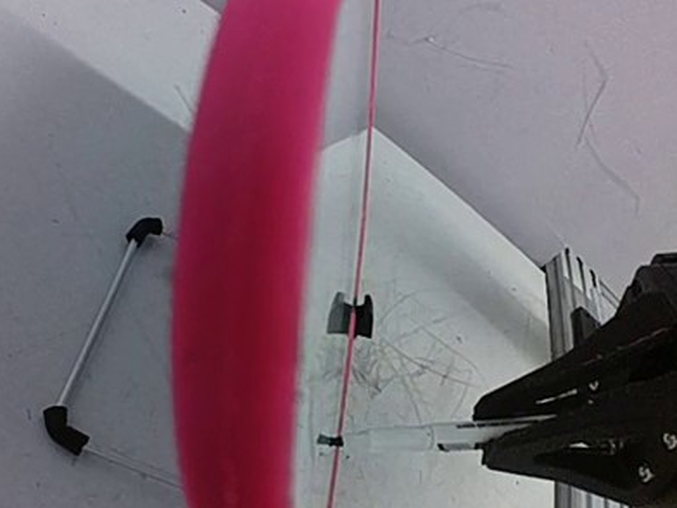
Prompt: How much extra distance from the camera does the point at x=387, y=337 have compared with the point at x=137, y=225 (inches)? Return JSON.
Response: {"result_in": 3.3}

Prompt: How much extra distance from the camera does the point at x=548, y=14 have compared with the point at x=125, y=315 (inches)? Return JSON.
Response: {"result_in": 10.2}

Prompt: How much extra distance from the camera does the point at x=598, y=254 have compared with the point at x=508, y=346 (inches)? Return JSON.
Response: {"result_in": 6.6}

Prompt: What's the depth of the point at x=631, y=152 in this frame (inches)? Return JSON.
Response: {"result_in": 24.6}

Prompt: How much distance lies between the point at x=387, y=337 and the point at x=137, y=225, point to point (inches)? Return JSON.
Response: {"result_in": 7.8}

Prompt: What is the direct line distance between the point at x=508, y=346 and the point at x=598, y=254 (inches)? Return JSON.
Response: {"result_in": 10.0}

